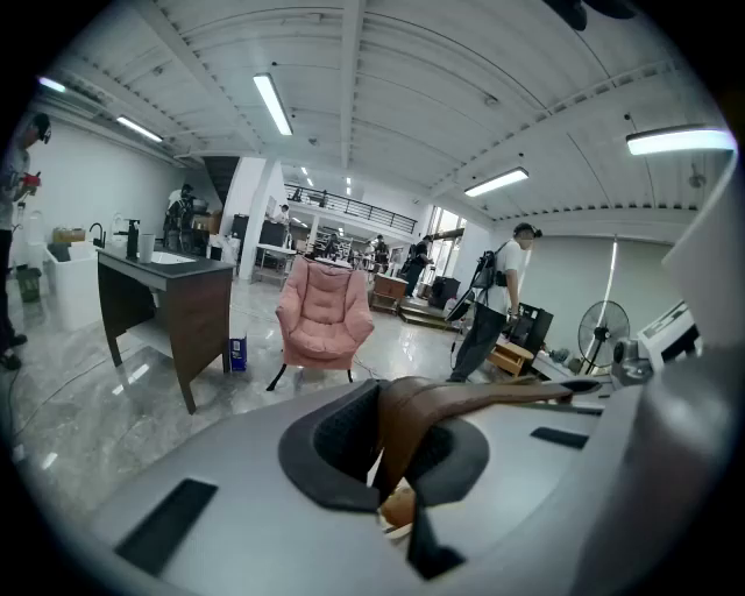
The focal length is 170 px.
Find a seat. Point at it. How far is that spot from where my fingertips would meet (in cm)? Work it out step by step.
Where the fingertips would meet: at (385, 377), depth ≈ 11.0 cm
Seat: at (324, 317), depth ≈ 133.3 cm
Ahead = object depth − fingertip depth = 133.3 − 11.0 = 122.3 cm
Right of the fingertips ≈ -39.2 cm
Down from the fingertips ≈ 10.7 cm
Distance = √(ahead² + right² + down²) = √(122.3² + (-39.2)² + 10.7²) = 128.9 cm
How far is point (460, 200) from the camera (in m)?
3.42
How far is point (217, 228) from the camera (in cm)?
294.2
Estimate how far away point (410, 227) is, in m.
5.37
